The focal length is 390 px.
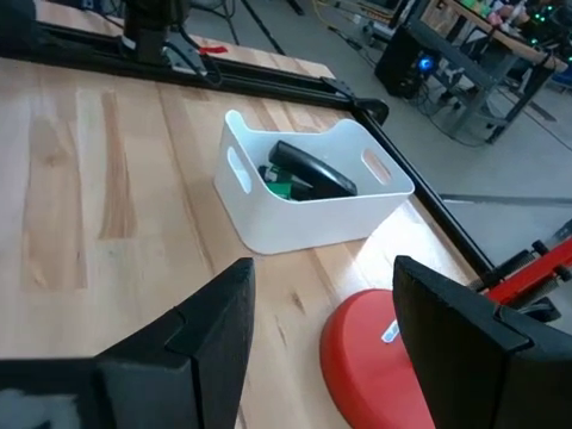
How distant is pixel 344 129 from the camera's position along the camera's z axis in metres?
0.491

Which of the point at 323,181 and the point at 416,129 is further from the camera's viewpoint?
the point at 416,129

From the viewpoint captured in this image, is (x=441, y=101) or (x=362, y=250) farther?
(x=441, y=101)

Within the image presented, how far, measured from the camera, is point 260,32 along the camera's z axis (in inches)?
132.07

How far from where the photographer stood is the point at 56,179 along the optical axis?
361 millimetres

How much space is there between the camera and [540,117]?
4.832 meters

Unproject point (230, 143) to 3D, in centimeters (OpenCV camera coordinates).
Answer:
(-5.4, -6.9, 38.1)

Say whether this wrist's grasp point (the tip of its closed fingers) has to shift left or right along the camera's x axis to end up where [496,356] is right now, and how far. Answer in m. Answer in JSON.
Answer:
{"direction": "right", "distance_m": 0.023}

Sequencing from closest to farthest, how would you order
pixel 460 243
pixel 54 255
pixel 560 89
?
1. pixel 54 255
2. pixel 460 243
3. pixel 560 89

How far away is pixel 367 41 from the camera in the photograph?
4.485 m

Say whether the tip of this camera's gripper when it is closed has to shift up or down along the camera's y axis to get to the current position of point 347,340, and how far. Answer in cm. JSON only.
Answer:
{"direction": "down", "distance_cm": 8.6}

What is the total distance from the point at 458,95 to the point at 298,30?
5.403 ft

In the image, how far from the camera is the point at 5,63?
45.1 centimetres

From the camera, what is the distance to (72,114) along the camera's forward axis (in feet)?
1.413

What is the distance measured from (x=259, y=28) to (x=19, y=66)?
3.311m

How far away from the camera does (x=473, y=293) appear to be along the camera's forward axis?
0.275ft

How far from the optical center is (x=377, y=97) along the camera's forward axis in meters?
3.304

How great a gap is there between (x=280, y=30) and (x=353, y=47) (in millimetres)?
907

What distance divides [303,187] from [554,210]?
10.832ft

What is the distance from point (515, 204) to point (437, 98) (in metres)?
1.250

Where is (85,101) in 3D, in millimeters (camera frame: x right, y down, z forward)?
(-234, -131, 456)

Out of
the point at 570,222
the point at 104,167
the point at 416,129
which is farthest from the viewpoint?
the point at 416,129

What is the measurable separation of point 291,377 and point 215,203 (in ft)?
0.637

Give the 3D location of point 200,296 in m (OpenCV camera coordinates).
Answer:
(-0.018, 0.017, 0.083)

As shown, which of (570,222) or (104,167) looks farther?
(570,222)

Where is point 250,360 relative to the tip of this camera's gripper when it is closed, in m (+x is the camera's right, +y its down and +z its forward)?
(-0.041, 0.097, 0.197)

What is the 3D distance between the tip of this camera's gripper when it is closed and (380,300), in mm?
274
